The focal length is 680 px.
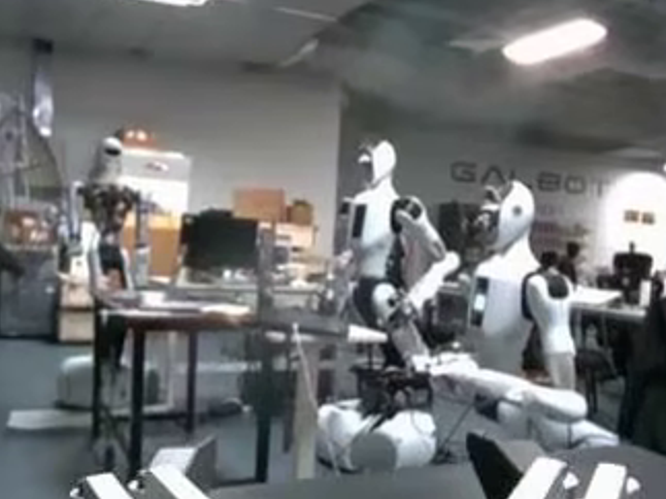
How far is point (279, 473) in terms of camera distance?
9.667 ft

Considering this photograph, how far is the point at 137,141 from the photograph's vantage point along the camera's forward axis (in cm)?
705.8

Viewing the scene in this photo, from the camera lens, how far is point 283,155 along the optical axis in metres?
7.720

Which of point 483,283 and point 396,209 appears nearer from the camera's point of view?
point 483,283

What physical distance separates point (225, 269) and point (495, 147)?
4432 millimetres

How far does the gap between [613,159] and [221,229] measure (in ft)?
16.459

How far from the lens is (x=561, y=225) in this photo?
7551 millimetres

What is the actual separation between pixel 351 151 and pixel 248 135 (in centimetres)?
115.6

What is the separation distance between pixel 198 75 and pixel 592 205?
4.499m

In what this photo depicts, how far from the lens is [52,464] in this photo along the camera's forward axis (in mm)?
2861

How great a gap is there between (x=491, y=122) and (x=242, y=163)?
2804mm

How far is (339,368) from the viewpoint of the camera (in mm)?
4106

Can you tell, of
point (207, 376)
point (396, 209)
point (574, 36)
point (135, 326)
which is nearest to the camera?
point (135, 326)

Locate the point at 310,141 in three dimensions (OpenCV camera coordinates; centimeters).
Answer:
(-26.5, -122.4, 782.5)

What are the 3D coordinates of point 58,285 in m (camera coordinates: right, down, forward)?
(-2.398, 0.317, 5.847)

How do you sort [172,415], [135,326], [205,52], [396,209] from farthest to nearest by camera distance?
[205,52] > [172,415] > [396,209] > [135,326]

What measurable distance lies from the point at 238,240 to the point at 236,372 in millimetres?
823

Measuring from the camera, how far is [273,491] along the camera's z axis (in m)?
0.693

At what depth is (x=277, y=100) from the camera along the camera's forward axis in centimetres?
768.6

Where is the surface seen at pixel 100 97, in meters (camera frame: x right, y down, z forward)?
(-2.425, -1.565, 7.074)

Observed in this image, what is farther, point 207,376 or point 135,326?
point 207,376

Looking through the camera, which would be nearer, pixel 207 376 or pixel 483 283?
pixel 483 283

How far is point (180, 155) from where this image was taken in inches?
272.08
